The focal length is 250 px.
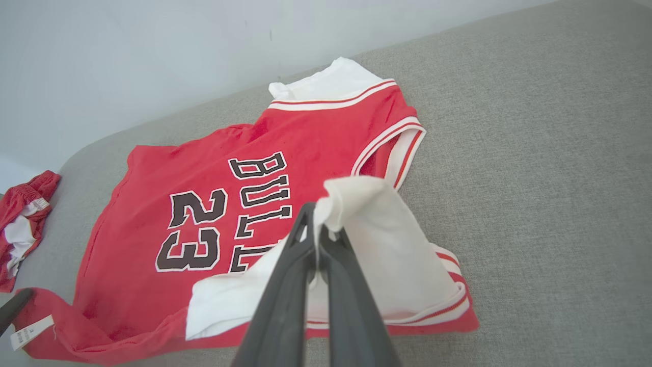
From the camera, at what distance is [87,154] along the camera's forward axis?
0.498 m

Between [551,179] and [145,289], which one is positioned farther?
[145,289]

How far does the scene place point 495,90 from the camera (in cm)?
23.8

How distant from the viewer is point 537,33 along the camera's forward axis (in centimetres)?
26.5

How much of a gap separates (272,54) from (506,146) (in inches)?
18.66

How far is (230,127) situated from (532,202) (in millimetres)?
328

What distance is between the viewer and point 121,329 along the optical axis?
242mm

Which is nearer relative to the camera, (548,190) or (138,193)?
(548,190)

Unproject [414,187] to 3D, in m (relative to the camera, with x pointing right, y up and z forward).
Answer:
(0.078, 0.013, 0.218)

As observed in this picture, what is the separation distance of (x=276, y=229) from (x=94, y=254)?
25.8 cm

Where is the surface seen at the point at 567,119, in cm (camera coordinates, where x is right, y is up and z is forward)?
(20.6, 7.1, 20.5)

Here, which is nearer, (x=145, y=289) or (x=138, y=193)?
(x=145, y=289)

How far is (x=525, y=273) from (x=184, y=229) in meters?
0.313

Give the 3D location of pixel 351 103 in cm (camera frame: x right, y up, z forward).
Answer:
(2.8, 10.9, 27.4)

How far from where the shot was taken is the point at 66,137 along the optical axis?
28.88 inches

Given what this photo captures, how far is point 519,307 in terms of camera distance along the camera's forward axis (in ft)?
0.530

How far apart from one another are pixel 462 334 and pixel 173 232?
29.1 cm

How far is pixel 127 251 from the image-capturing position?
0.288 m

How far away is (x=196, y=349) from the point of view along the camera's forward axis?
22.5cm

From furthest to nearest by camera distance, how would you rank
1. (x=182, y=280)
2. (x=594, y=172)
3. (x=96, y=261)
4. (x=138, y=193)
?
(x=138, y=193) → (x=96, y=261) → (x=182, y=280) → (x=594, y=172)

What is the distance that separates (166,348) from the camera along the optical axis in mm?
224

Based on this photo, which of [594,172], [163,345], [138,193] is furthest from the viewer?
[138,193]

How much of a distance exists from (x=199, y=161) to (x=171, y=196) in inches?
2.16
